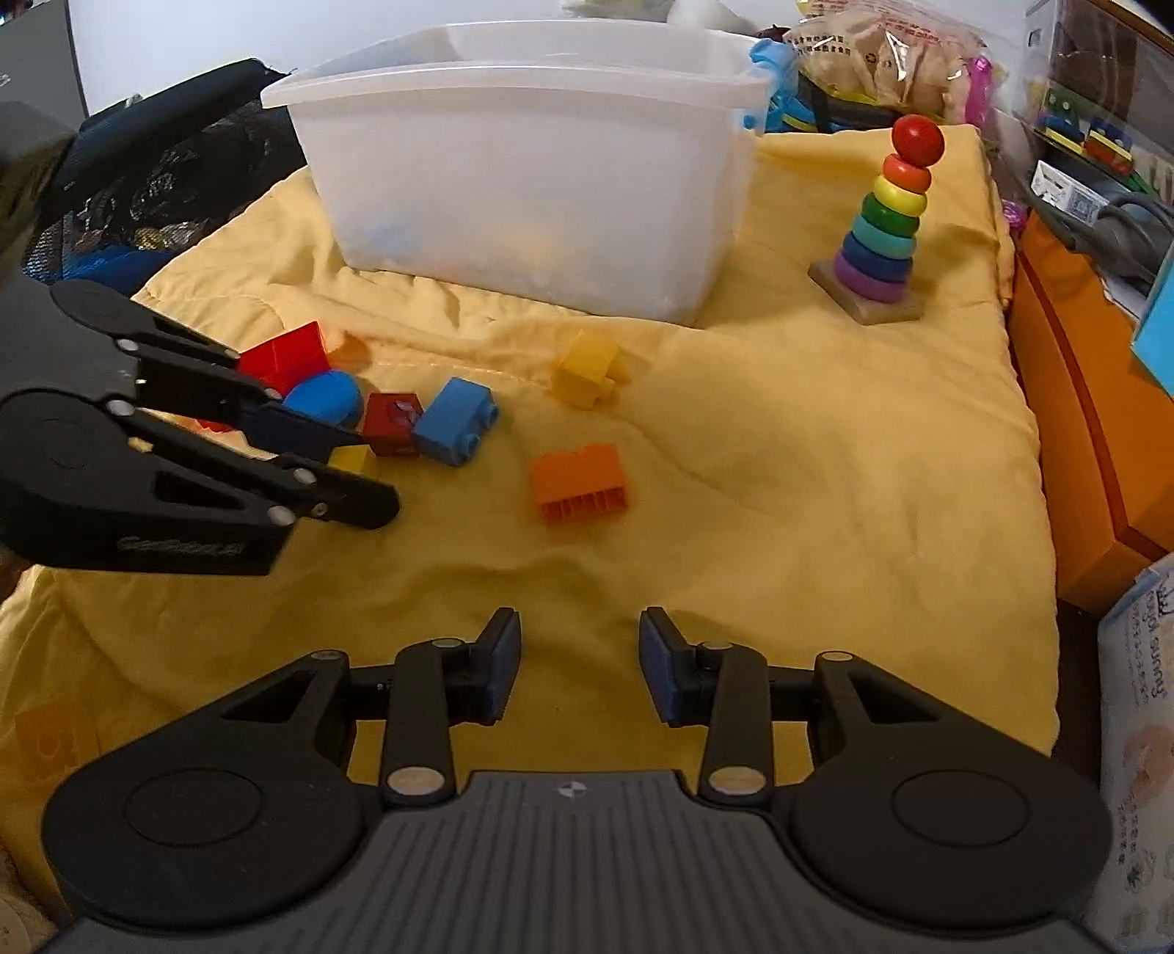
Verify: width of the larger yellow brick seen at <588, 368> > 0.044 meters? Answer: No.
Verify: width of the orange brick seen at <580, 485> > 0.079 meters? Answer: No.
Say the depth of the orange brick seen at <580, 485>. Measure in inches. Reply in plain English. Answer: The orange brick seen at <580, 485> has a depth from the camera of 7.2 inches.
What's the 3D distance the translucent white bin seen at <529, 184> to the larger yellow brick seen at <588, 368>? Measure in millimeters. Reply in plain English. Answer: The Euclidean distance from the translucent white bin seen at <529, 184> to the larger yellow brick seen at <588, 368> measures 92 millimeters.
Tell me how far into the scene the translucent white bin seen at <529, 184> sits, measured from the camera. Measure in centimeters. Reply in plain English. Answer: The camera is separated from the translucent white bin seen at <529, 184> by 21.6 centimeters.
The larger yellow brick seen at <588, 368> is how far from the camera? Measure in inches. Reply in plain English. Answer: Looking through the camera, the larger yellow brick seen at <588, 368> is about 8.6 inches away.
